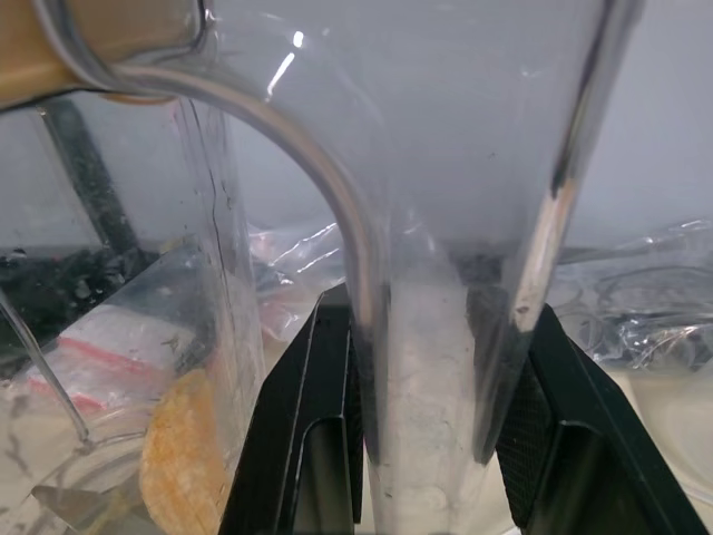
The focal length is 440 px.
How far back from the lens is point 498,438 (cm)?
About 7.3 centimeters.
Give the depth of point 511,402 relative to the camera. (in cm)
About 6.9 centimeters.
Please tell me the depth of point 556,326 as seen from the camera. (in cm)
About 7.4 centimeters.
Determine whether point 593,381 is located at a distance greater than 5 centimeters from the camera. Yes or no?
Yes.
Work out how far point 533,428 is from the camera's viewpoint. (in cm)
About 6.3 centimeters.
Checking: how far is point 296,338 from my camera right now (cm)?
About 7.2 centimeters.
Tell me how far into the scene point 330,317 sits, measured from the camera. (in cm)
About 7.3 centimeters.
